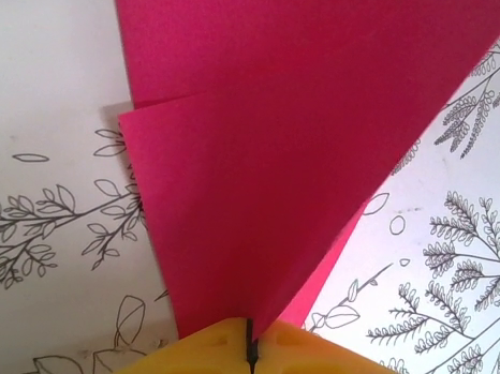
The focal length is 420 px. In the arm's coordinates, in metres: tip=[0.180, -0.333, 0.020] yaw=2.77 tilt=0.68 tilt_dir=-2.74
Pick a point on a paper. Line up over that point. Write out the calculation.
Paper: at (236, 230)
Going straight down, the gripper lands at: (237, 330)
Offset right in the picture ≈ -0.002 m
Offset up in the picture ≈ 0.024 m
Picture right, in the arm's axes = (cos(yaw), sin(yaw)) = (cos(2.77), sin(2.77)) = (-0.932, 0.363)
Picture up, in the arm's axes = (-sin(yaw), cos(yaw)) = (-0.363, -0.932)
Move = offset right × picture right + offset up × picture up = -0.002 × (-0.932, 0.363) + 0.024 × (-0.363, -0.932) = (-0.007, -0.023) m
Goal = tip + move = (0.180, -0.333) + (-0.007, -0.023) = (0.173, -0.356) m
Distance to move = √((-0.007)² + (-0.023)²) = 0.024 m
Lined up to begin with (within 0.02 m)? 0.024 ≥ 0.02, so no
